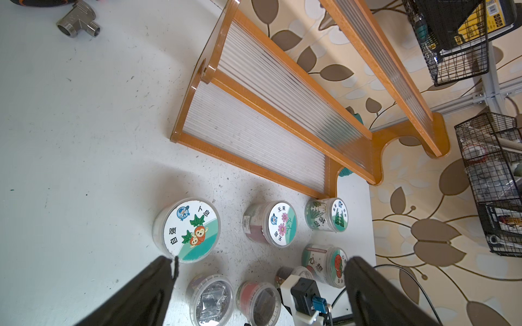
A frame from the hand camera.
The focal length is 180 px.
how much do i slide the jaws over and up or down so they're lined up on the seed container near column 258, row 301
I need it in m.
Left: 0.004 m, down: 0.279 m
What advance is still needed to bring the fingertips level with the seed container near column 258, row 301? I need it in m.
Approx. 0.129 m
